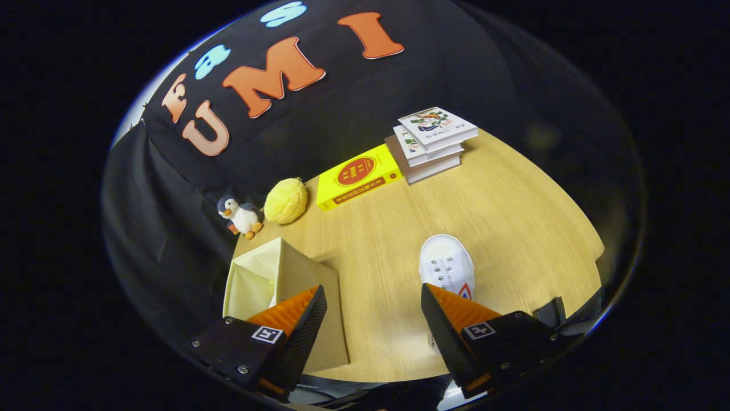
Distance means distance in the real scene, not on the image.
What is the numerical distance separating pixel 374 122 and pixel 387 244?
1.858 ft

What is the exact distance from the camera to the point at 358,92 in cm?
56.5

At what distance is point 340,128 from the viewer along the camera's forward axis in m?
0.683

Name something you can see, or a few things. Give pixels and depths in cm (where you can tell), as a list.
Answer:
- pale cream fabric storage box (268, 277): 37.6 cm
- toy penguin (242, 216): 63.9 cm
- yellow book (358, 175): 54.9 cm
- wooden table (502, 211): 31.4 cm
- white lace-up shoe (446, 265)
- yellow plush ball (286, 200): 54.1 cm

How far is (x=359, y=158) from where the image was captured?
0.626m

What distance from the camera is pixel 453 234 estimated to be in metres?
0.338

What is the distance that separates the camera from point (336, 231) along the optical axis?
0.481 metres

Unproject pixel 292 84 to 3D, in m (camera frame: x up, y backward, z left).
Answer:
(0.556, -0.495, 0.296)

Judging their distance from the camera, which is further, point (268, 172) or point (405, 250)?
point (268, 172)

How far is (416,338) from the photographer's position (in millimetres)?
233

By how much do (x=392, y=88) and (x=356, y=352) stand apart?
89.1 cm

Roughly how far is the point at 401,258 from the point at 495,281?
0.186 metres

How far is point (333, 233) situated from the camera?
1.571 ft

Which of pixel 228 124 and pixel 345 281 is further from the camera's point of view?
pixel 228 124

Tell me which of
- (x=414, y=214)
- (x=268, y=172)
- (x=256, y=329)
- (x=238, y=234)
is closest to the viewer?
(x=256, y=329)

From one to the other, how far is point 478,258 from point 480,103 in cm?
75.9

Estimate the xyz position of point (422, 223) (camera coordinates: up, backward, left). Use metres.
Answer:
(-0.027, -0.388, -0.110)

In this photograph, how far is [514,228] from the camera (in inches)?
11.02
